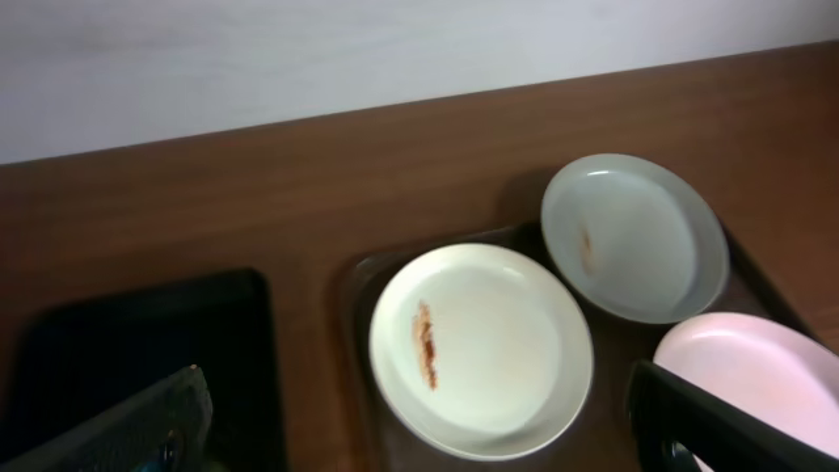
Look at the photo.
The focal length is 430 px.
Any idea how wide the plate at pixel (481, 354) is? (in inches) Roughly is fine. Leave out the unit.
7
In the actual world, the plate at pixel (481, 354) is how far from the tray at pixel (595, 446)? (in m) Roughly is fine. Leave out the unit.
0.11
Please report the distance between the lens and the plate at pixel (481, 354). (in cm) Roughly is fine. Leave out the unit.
37
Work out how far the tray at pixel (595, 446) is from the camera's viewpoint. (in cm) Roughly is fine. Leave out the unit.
34
